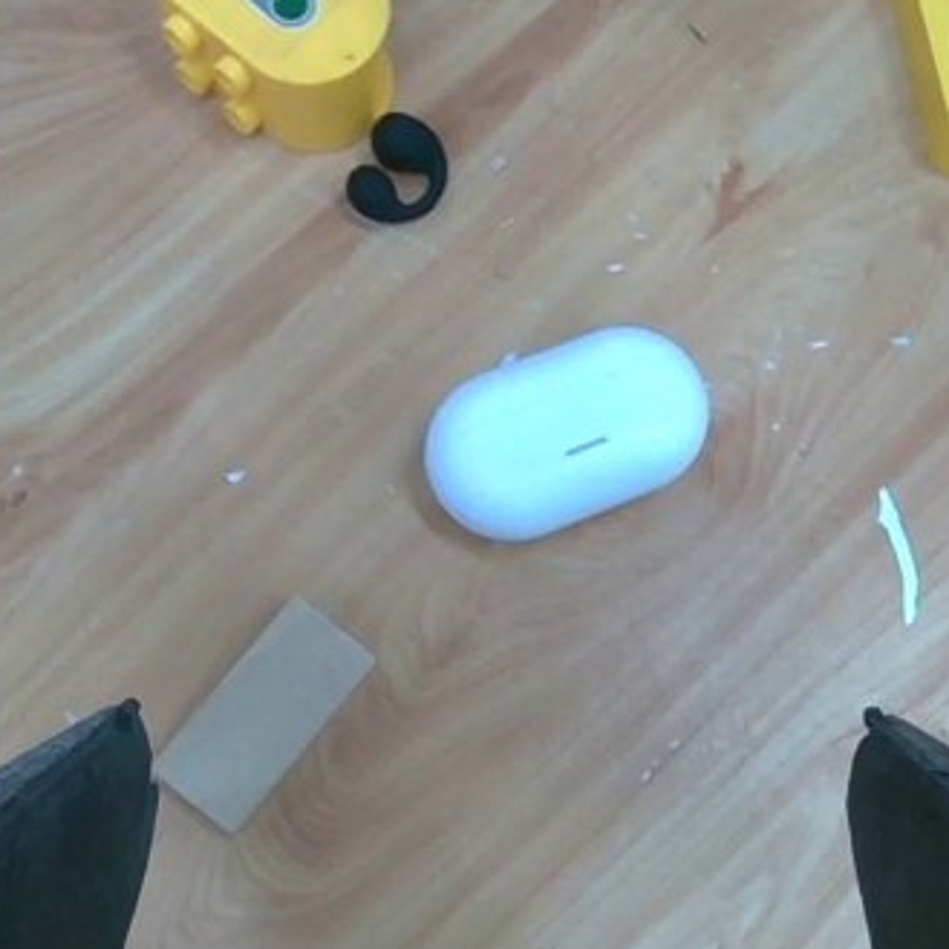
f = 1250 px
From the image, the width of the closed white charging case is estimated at 3.9 cm.
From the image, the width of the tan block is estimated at 2.4 cm.
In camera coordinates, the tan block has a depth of 27.6 cm.
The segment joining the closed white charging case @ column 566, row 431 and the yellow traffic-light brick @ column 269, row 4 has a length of 12.0 cm.
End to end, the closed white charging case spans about 6.7 cm.
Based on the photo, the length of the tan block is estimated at 5.0 cm.
